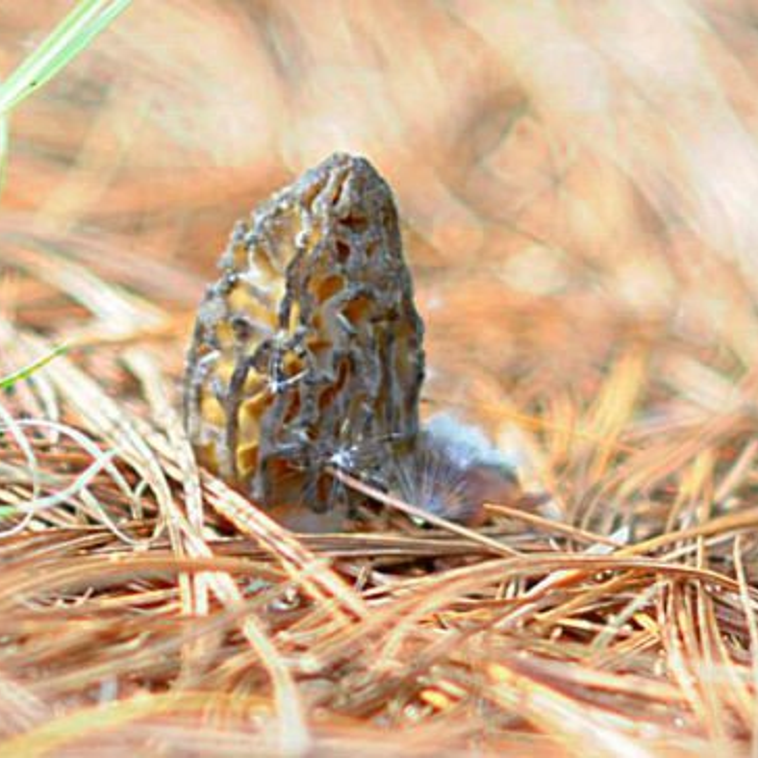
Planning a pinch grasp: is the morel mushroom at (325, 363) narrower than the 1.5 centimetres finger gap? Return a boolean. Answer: False
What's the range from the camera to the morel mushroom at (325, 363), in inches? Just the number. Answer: 11.0
